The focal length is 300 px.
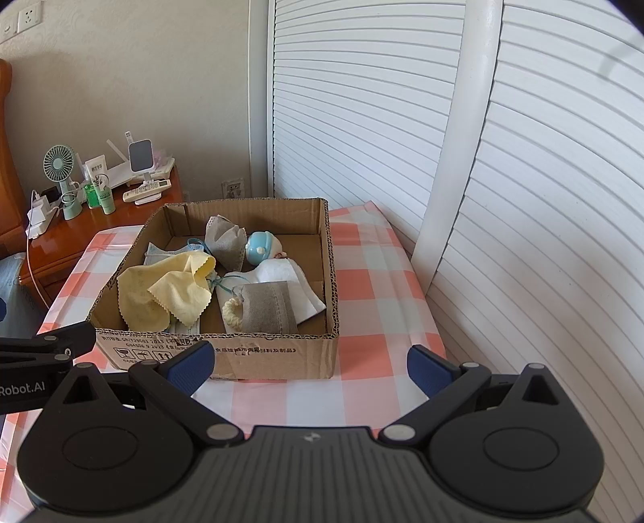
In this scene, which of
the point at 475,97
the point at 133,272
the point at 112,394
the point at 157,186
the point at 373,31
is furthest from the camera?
the point at 157,186

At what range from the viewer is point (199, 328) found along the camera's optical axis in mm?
311

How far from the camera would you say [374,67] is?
0.430m

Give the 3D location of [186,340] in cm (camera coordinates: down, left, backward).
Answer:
(5.6, 11.0, -23.8)

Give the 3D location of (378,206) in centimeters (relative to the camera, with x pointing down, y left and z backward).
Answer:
(-13.4, -12.4, -56.3)

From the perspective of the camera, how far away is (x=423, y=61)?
1.103 ft

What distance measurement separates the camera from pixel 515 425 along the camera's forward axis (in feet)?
0.178

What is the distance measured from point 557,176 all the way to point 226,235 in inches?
15.38

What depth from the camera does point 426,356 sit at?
12.4 centimetres

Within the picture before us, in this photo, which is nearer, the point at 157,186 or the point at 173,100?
the point at 157,186

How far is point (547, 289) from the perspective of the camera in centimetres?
25.5

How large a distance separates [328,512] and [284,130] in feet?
3.118

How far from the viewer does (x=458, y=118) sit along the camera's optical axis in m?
0.291

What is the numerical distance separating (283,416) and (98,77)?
1.007 m

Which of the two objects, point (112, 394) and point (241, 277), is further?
point (241, 277)

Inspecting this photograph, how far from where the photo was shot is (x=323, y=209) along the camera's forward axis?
1.341 feet

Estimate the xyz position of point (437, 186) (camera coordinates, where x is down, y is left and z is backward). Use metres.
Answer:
(-0.117, -0.163, -0.361)

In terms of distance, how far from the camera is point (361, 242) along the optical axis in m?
0.469

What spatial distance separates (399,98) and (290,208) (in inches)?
10.11

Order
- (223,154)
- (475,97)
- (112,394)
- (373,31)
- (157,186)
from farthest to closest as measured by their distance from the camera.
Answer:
(223,154) → (157,186) → (373,31) → (475,97) → (112,394)

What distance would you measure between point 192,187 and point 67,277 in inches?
22.87

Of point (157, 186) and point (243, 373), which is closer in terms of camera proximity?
point (243, 373)

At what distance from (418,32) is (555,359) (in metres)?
0.476
